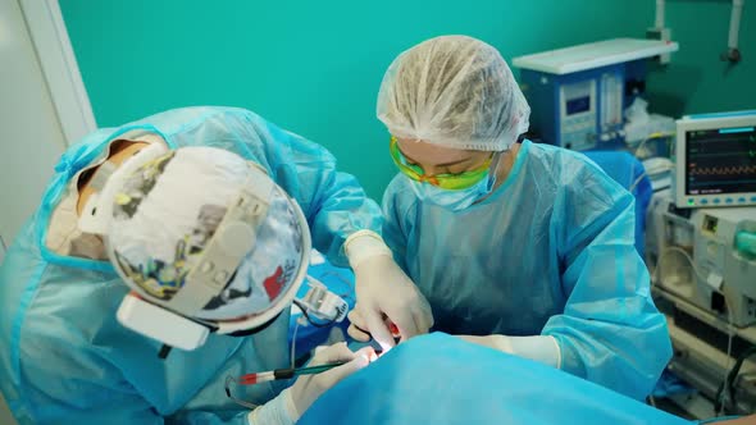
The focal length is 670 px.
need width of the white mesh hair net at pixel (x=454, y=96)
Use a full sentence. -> The white mesh hair net at pixel (x=454, y=96) is approximately 23.4 centimetres in width.
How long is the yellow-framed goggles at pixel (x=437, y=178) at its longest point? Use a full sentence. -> The span of the yellow-framed goggles at pixel (x=437, y=178) along its longest direction is 14.6 centimetres.
